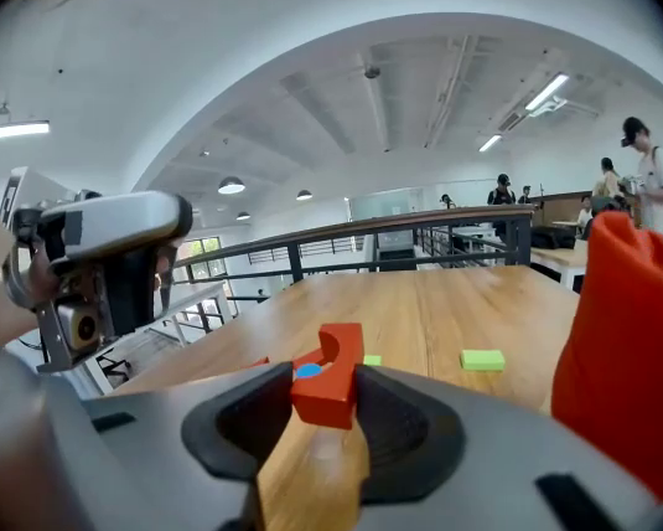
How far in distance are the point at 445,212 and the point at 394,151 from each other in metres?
5.638

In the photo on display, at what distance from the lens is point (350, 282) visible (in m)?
0.740

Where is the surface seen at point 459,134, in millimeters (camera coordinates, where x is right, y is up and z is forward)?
(3495, 3624, 4022)

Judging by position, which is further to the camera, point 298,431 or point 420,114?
point 420,114

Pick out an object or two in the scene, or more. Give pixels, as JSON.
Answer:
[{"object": "red arch-shaped toy block", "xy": [329, 370]}]

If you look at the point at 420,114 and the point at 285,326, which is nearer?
the point at 285,326

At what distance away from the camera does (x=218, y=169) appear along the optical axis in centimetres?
417.4

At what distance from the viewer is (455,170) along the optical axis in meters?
4.778

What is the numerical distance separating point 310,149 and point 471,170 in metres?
4.796

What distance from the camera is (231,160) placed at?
4.223m

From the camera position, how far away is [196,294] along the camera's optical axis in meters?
1.002

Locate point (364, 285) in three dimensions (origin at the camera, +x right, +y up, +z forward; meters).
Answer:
(0.122, -0.074, 0.672)

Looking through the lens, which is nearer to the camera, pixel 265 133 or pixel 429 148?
pixel 265 133

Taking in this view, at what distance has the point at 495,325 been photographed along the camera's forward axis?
28.6 centimetres

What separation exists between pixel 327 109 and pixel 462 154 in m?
4.165

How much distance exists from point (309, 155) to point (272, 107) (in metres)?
2.397

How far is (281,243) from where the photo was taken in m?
1.114

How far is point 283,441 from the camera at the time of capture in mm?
155
